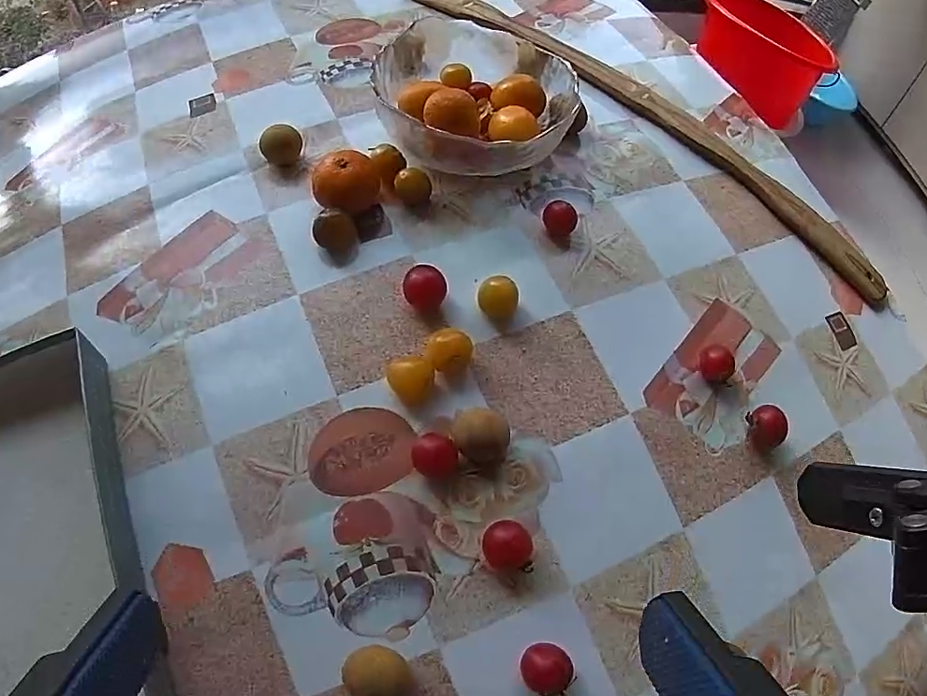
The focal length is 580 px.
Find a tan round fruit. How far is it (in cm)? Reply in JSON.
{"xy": [481, 431], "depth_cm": 25.5}
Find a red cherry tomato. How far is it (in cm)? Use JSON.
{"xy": [424, 287], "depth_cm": 28.2}
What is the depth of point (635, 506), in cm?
26.1
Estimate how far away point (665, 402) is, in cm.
27.8
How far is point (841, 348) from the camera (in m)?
0.288
